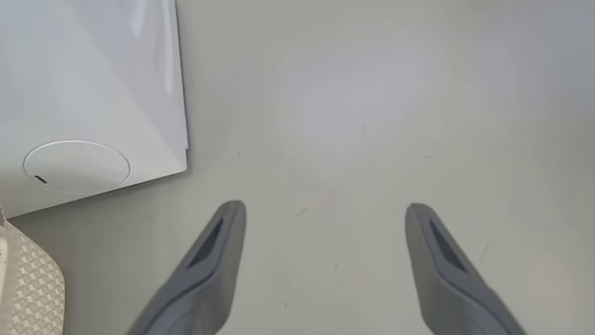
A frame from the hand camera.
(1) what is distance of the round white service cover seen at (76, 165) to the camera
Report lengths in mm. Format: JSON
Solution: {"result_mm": 462}
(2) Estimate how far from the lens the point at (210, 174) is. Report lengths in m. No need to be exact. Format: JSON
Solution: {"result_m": 0.53}
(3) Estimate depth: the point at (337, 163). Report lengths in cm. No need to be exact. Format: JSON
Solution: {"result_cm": 51}
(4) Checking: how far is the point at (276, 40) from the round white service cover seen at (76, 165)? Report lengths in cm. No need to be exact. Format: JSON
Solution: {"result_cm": 35}
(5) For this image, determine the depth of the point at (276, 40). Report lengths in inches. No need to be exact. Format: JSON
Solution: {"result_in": 25}
